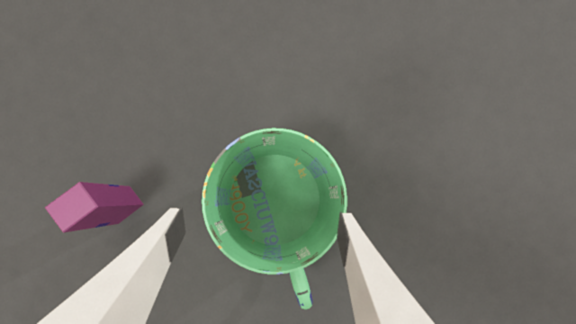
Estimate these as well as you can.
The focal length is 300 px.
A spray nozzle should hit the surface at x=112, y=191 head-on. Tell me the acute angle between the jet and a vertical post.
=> 90°
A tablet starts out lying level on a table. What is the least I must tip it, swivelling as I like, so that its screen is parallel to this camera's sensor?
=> 7°
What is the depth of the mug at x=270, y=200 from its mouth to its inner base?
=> 4.0 inches
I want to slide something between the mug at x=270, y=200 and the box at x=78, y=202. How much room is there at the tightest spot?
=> 3.0 inches
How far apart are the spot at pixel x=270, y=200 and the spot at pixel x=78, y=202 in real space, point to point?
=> 5.8 inches
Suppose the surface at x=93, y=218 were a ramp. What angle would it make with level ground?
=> 90°
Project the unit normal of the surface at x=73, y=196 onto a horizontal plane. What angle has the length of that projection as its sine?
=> 0°
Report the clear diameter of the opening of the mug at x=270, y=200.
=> 3.3 inches
